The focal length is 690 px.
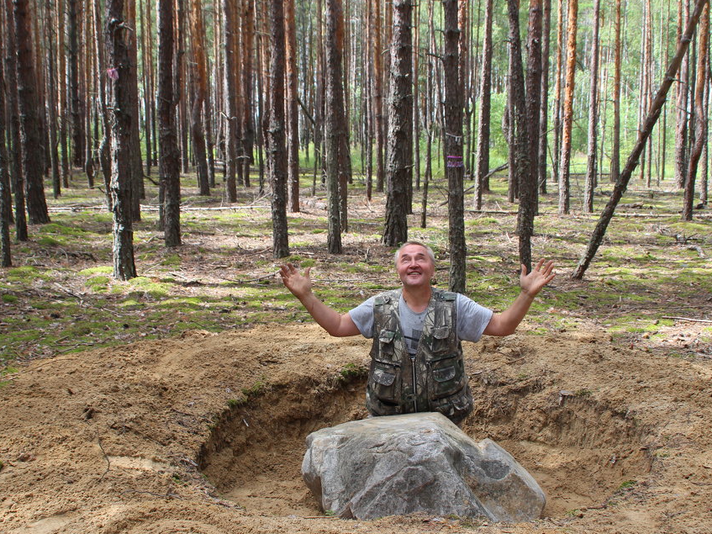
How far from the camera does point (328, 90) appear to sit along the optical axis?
42.1 feet

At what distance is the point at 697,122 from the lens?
18.6m

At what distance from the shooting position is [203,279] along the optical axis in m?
10.5

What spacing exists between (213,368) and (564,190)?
47.5 feet

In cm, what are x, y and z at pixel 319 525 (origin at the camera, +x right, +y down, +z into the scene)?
(-20, 140, 368)

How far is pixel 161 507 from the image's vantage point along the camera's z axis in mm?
3737

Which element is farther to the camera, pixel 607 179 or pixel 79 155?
pixel 607 179

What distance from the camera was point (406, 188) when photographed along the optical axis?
42.3 ft

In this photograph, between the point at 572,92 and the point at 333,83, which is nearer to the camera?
the point at 333,83

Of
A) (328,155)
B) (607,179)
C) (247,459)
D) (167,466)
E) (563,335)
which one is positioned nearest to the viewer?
(167,466)

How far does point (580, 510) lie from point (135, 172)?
14644mm

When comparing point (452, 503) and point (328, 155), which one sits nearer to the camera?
point (452, 503)

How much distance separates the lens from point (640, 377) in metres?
5.95

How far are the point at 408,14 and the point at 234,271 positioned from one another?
16.6 ft

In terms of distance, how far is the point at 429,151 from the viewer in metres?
20.6

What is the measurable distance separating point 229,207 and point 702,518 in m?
16.9

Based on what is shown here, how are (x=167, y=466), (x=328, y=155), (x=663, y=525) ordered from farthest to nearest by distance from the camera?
(x=328, y=155)
(x=167, y=466)
(x=663, y=525)

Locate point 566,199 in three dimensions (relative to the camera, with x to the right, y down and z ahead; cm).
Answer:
(579, -184, 1888)

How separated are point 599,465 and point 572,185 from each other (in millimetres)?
26218

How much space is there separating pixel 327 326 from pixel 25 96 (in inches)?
402

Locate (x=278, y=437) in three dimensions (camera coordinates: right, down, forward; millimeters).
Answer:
(-693, 1531, 6131)

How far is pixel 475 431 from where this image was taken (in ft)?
20.8

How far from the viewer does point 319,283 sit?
1003cm
